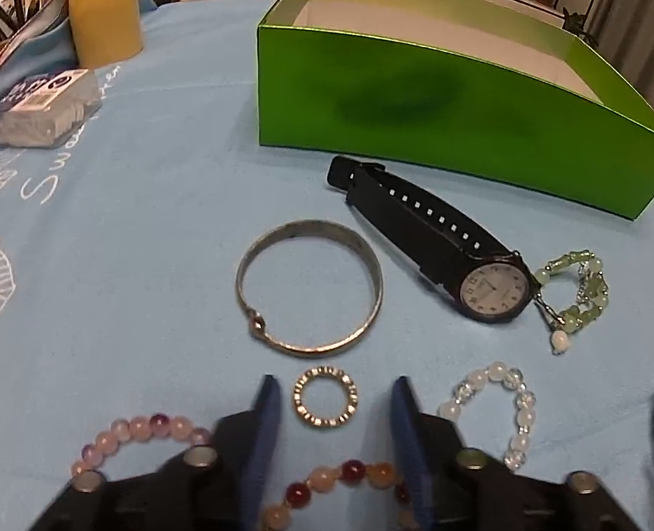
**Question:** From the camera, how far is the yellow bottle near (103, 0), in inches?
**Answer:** Looks like 9.1 in.

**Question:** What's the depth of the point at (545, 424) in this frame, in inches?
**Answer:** Approximately 4.9 in.

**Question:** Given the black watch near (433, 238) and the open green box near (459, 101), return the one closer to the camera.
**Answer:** The black watch, I think.

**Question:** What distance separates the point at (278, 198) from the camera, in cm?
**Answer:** Its depth is about 18.3 cm.

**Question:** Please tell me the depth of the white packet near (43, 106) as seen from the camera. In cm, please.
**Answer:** I'd estimate 17.9 cm.

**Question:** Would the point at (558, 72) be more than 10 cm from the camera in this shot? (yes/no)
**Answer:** yes

